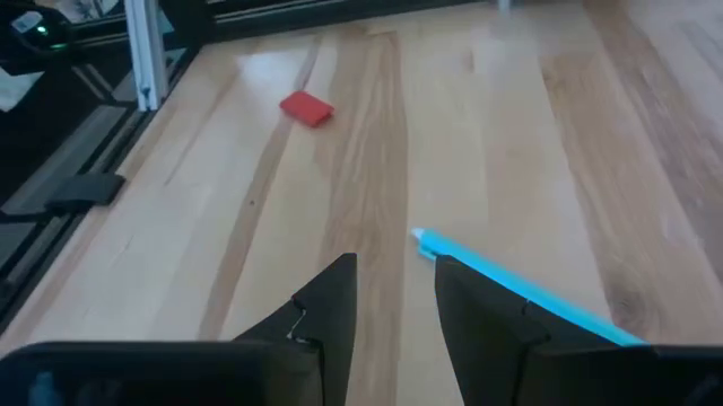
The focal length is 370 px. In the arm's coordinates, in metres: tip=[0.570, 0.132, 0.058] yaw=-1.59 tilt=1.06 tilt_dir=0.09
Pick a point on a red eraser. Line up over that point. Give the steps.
Red eraser: at (306, 107)
Spot straight below the gripper: (416, 344)
Offset right in the image ≈ -0.066 m
Offset up in the image ≈ 0.178 m
Image right, in the arm's axes = (cos(yaw), sin(yaw)) = (cos(-1.59), sin(-1.59)) = (-0.019, -1.000)
Image up, in the arm's axes = (-sin(yaw), cos(yaw)) = (1.000, -0.019)
Move = offset right · image right + offset up · image up = -0.066 · (-0.019, -1.000) + 0.178 · (1.000, -0.019) = (0.179, 0.063) m
New position = tip + move = (0.570, 0.132) + (0.179, 0.063) = (0.749, 0.195) m
Distance to move = √(0.179² + 0.063²) = 0.190 m
Already lined up (within 0.02 m)? 0.190 ≥ 0.02, so no
